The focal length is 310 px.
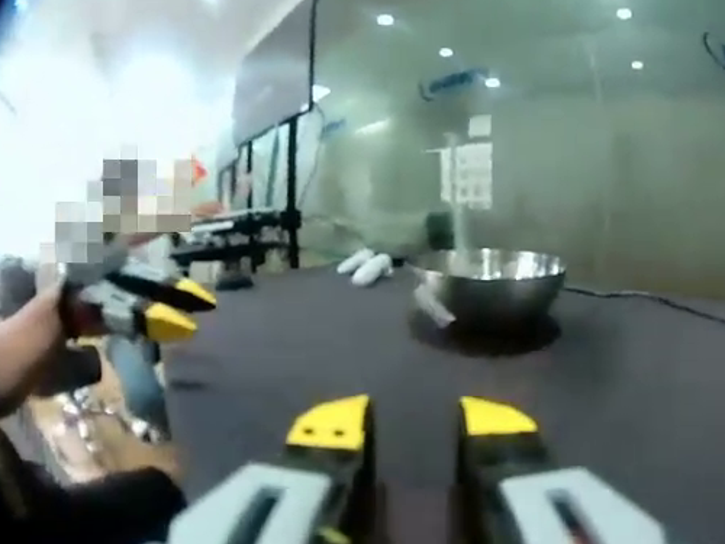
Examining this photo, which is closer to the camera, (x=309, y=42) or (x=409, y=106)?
(x=309, y=42)

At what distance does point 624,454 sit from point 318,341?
33.1 centimetres

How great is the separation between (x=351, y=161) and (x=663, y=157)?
3.299 ft

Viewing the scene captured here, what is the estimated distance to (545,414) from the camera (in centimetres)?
18.3

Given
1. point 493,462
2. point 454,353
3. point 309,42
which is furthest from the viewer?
point 309,42

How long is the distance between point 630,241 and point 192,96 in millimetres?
3949

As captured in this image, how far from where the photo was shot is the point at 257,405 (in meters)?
0.23

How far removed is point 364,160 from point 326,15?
2.935ft

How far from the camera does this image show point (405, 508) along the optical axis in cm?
12.8

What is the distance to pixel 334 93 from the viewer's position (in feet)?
3.73

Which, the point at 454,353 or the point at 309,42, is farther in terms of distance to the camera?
the point at 309,42

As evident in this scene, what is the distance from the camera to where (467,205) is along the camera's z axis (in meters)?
0.75

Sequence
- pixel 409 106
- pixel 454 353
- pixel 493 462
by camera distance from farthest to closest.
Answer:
pixel 409 106
pixel 454 353
pixel 493 462

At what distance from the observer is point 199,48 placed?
2.45 m

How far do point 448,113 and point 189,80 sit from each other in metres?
3.44

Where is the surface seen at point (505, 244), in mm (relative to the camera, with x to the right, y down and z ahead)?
(346, -66, 683)

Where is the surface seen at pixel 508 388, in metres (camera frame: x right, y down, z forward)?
(0.122, 0.103, 0.229)

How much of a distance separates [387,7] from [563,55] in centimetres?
71.7

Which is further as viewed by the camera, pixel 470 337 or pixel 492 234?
pixel 492 234

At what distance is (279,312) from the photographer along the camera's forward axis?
1.565 ft

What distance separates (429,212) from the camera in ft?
2.81

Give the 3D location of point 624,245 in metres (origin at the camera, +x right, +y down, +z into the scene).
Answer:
(0.506, -0.047, 0.432)

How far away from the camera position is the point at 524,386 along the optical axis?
8.88 inches
